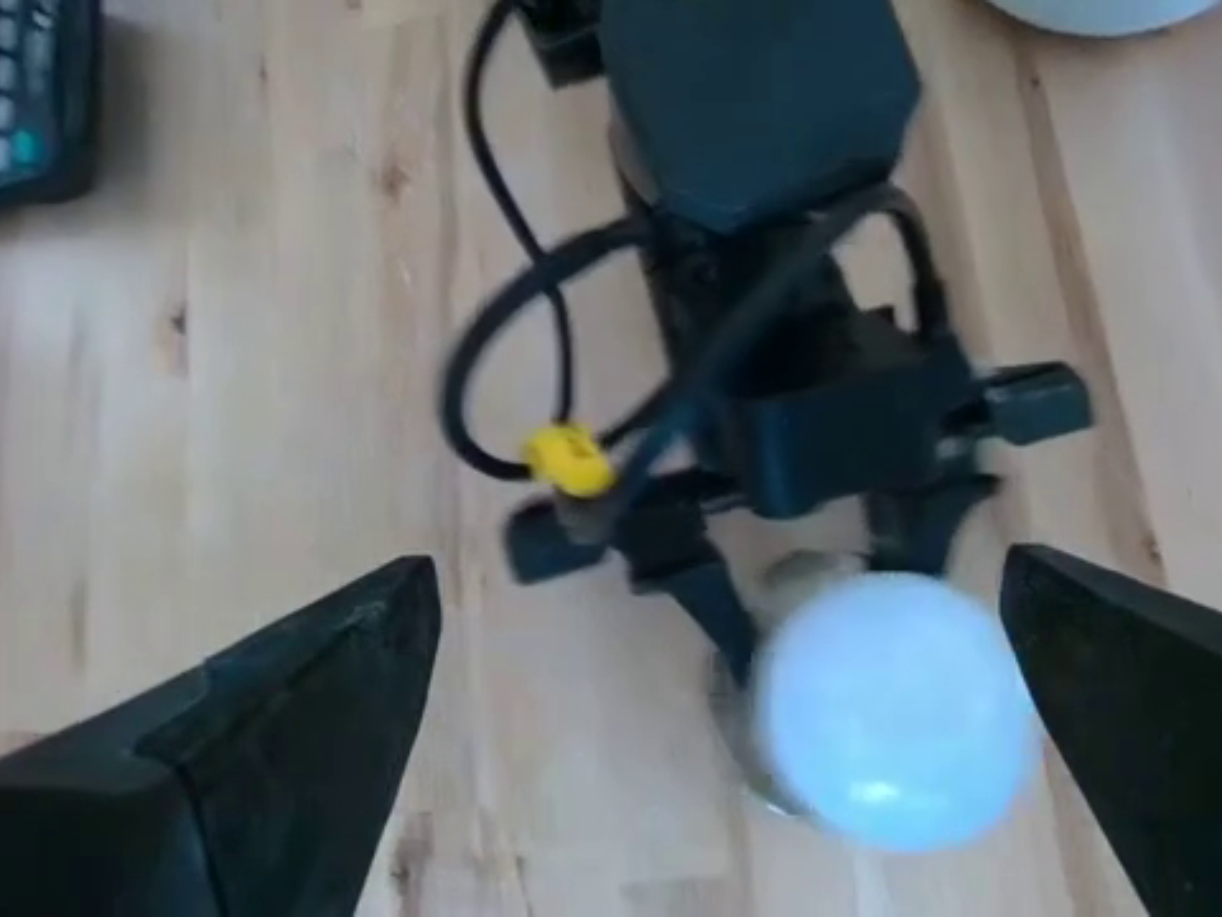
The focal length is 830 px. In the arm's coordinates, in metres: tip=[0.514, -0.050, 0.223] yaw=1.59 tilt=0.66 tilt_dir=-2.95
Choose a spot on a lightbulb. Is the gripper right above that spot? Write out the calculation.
Lightbulb: at (892, 709)
Where the gripper would land: (745, 661)
Error right in the image ≈ 0.032 m
Error up in the image ≈ -0.015 m
Image right, in the arm's axes = (cos(yaw), sin(yaw)) = (cos(1.59), sin(1.59)) = (-0.019, 1.000)
Image up, in the arm's axes = (-sin(yaw), cos(yaw)) = (-1.000, -0.019)
Move = error right × image right + error up × image up = 0.032 × (-0.019, 1.000) + (-0.015) × (-1.000, -0.019) = (0.014, 0.032) m
Goal = tip + move = (0.514, -0.050) + (0.014, 0.032) = (0.528, -0.018) m
Distance to move = √(0.014² + 0.032²) = 0.035 m
Lined up (within 0.02 m)? 0.035 ≥ 0.02, so no
